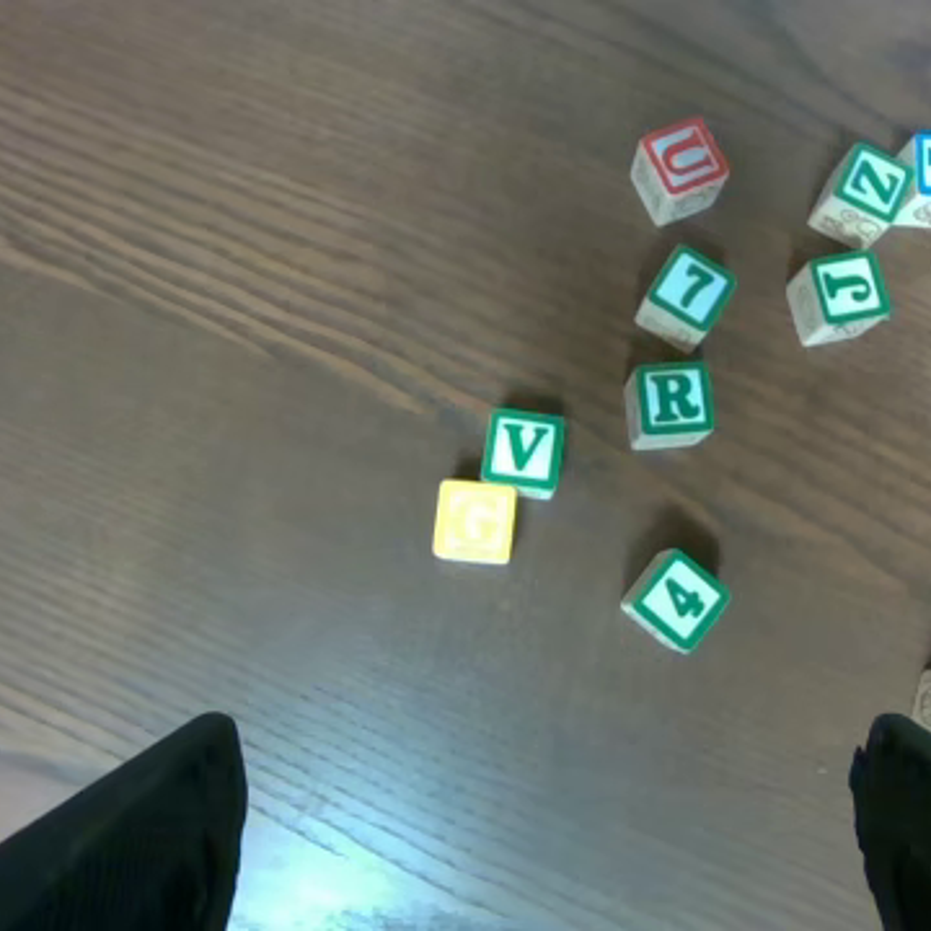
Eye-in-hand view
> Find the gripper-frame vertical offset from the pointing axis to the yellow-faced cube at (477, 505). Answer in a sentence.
The up/down offset of the yellow-faced cube at (477, 505) from the tool axis, in gripper coordinates, is 0.088 m down.
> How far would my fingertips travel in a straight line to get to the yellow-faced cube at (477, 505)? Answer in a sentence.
The fingertips are 0.238 m from the yellow-faced cube at (477, 505).
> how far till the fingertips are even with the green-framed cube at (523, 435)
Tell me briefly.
Roughly 0.237 m.
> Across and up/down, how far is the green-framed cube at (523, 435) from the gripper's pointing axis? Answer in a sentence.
The sideways and vertical offset from the gripper's axis to the green-framed cube at (523, 435) is 0.008 m left and 0.065 m down.
